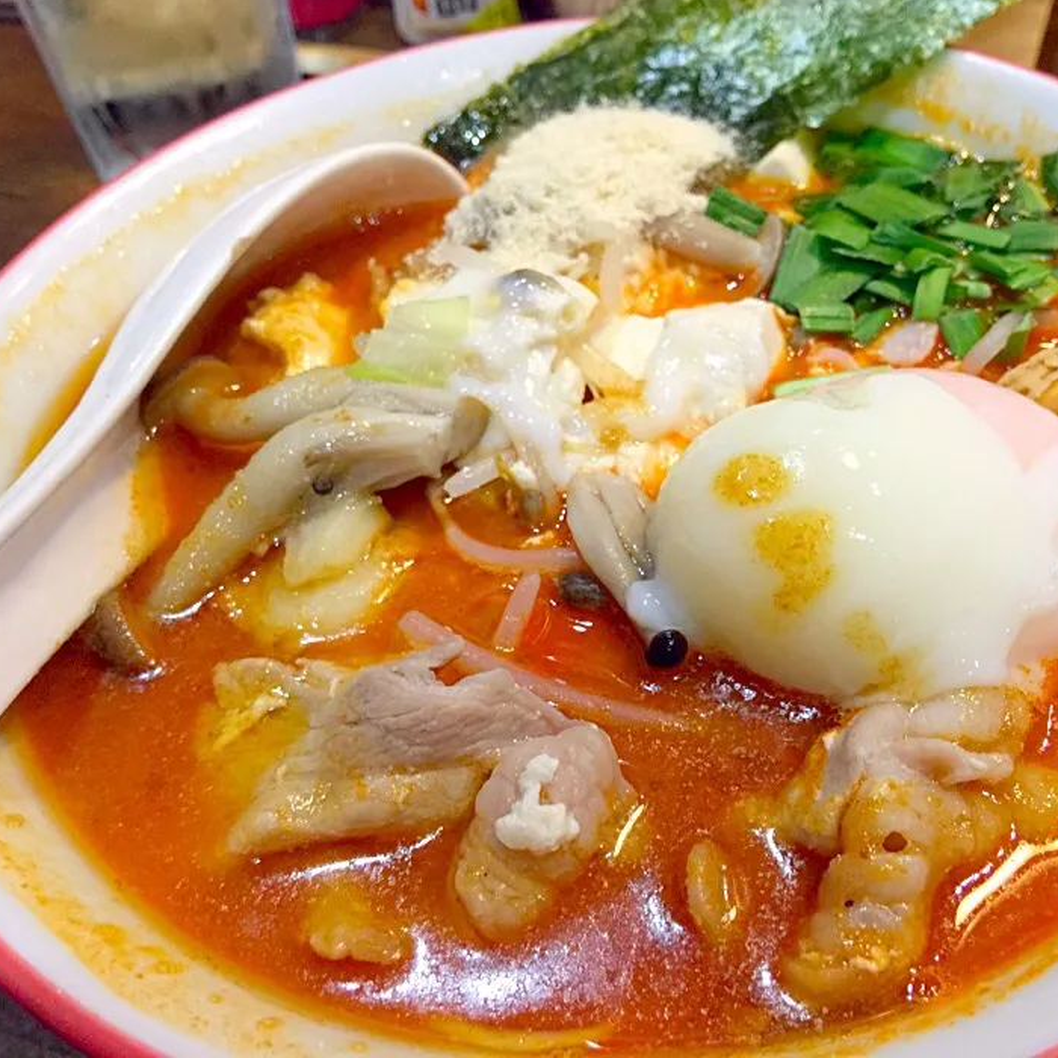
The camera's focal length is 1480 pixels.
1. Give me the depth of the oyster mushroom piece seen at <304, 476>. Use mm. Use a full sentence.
The depth of the oyster mushroom piece seen at <304, 476> is 192mm.
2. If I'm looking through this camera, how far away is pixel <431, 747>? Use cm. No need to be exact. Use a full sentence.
Pixel <431, 747> appears at a camera distance of 17cm.
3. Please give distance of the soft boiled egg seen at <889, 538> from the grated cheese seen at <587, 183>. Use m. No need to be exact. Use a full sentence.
Measured in 3D, the distance from the soft boiled egg seen at <889, 538> to the grated cheese seen at <587, 183> is 0.09m.
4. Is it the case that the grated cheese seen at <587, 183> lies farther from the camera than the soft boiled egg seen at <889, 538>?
yes
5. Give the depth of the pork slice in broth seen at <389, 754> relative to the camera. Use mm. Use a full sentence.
The pork slice in broth seen at <389, 754> is at a depth of 169mm.
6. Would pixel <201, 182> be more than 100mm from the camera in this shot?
yes
